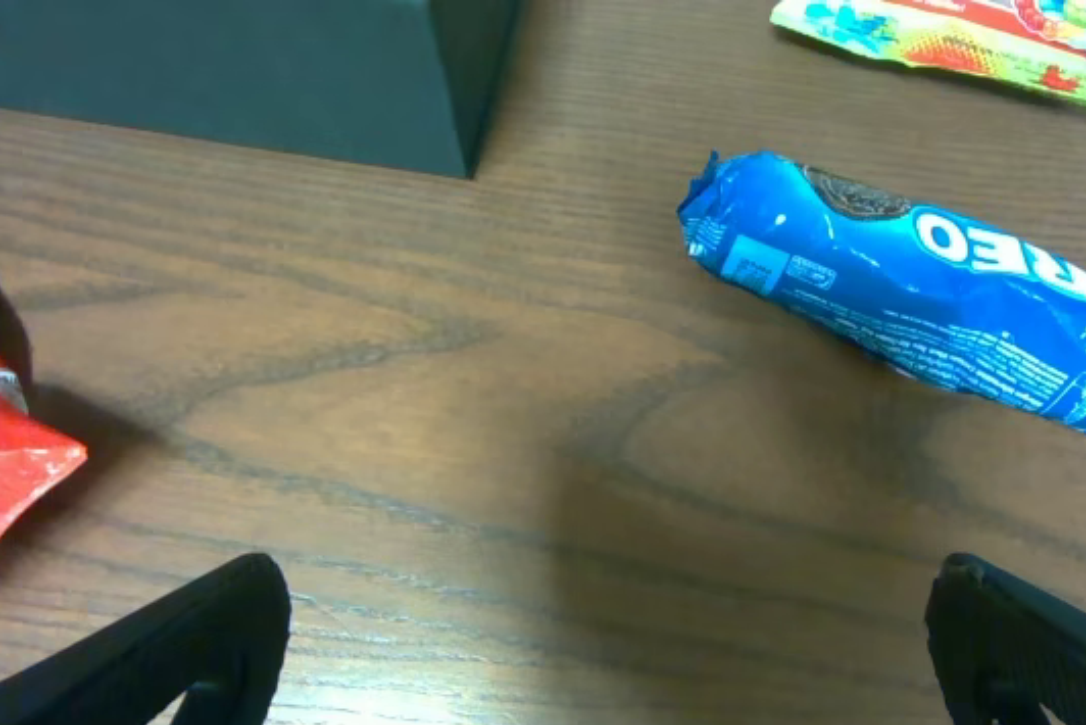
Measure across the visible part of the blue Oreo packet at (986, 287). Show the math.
Real span ≈ 5.0 cm
Edges: (950, 389), (1007, 233)
Apparent span = √((1007 - 950)² + (389 - 233)²) = 166 px
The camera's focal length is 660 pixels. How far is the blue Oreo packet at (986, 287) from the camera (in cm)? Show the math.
Distance = focal length · real span / apparent span = 660 · 5.0 / 166 = 19.9 cm
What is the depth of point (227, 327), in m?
0.22
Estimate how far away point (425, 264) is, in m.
0.23
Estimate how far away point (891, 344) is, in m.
0.21
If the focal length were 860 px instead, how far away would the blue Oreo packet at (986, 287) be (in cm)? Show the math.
Distance = focal length · real span / apparent span = 860 · 5.0 / 166 = 25.9 cm
